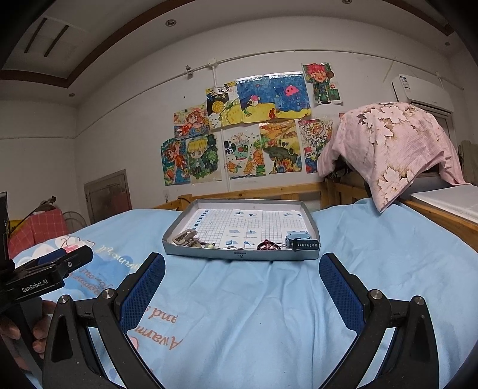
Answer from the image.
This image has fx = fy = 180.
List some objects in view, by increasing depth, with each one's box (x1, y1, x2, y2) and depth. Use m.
blue watch: [286, 231, 319, 251], 0.317 m
gray shallow tray: [163, 199, 320, 261], 0.484 m
colorful children's drawing: [303, 63, 341, 104], 1.044 m
colorful children's drawing: [269, 72, 311, 119], 1.115 m
colorful children's drawing: [298, 118, 333, 174], 1.127 m
colorful children's drawing: [237, 76, 277, 123], 1.159 m
colorful children's drawing: [259, 120, 302, 174], 1.188 m
colorful children's drawing: [206, 82, 242, 129], 1.220 m
colorful children's drawing: [224, 126, 266, 179], 1.258 m
colorful children's drawing: [174, 102, 209, 139], 1.287 m
colorful children's drawing: [186, 134, 221, 183], 1.310 m
colorful children's drawing: [161, 138, 190, 186], 1.375 m

